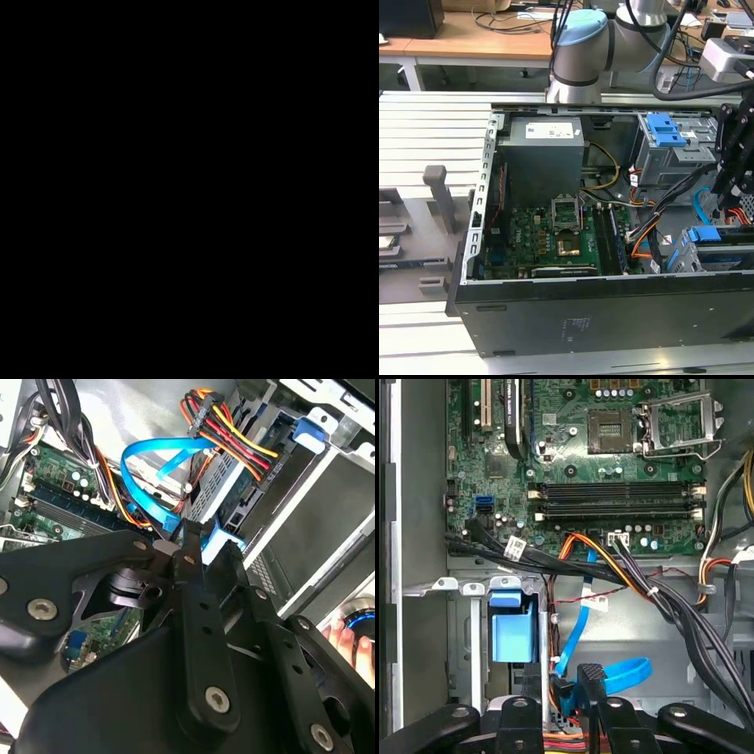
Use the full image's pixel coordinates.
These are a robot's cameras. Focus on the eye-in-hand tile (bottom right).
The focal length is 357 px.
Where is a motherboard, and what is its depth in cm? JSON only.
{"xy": [612, 442], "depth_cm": 33.5}
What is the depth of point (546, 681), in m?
0.20
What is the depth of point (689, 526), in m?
0.33
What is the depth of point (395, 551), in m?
0.19
